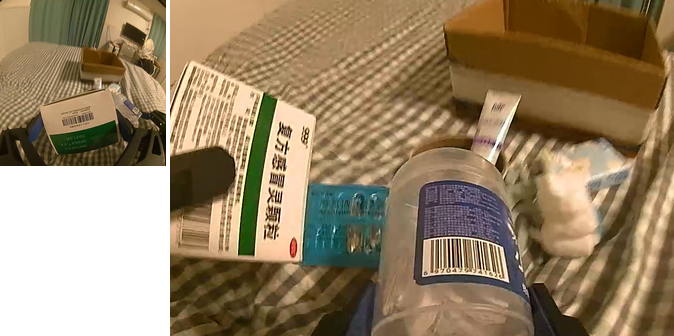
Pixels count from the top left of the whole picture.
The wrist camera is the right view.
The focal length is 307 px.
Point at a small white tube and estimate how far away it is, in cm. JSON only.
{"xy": [495, 123], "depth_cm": 26.7}
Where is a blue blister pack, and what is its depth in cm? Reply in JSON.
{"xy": [344, 222], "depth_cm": 22.3}
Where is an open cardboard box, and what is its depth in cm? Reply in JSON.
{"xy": [557, 60], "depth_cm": 24.3}
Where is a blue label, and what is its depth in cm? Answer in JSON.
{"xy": [452, 261], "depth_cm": 9.2}
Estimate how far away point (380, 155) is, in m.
0.31
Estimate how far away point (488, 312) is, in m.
0.09
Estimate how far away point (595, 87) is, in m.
0.25
